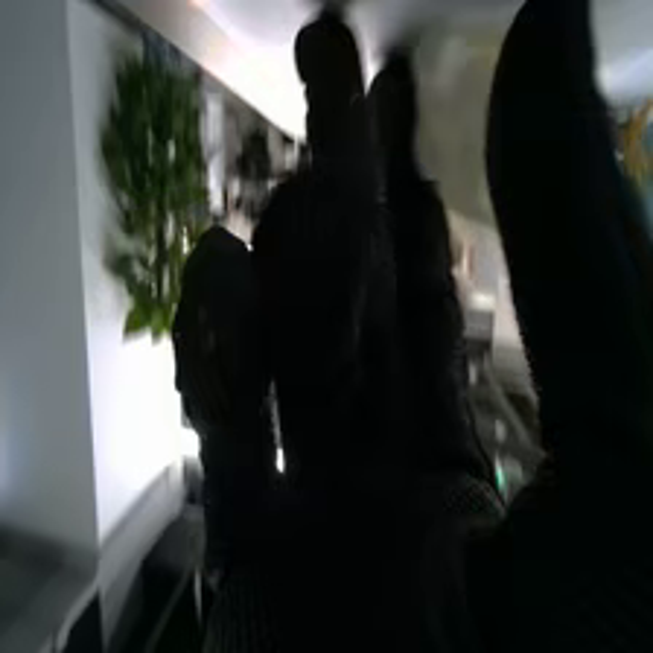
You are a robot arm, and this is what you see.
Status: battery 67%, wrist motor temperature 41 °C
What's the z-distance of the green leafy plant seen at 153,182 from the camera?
216 centimeters
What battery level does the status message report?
67%
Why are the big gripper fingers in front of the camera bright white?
They aren't white; they look black.
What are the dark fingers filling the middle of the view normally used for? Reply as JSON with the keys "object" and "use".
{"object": "gripper fingers", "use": "grasping and holding things"}
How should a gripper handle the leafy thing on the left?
Approach it slowly and grip it lightly by a sturdy part, so the leaves aren't torn or crushed.
